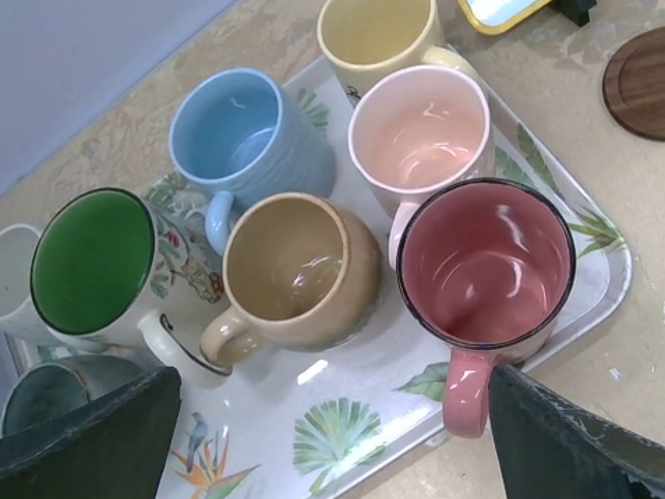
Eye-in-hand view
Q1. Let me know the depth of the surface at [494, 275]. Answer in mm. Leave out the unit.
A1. 359

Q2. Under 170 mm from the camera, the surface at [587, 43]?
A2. no

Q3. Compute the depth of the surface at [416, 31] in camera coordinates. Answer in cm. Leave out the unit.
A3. 38.6

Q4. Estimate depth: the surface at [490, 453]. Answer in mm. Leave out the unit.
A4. 345

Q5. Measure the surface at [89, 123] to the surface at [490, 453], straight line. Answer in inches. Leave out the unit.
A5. 19.7

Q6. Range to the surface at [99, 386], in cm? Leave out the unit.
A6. 36.8

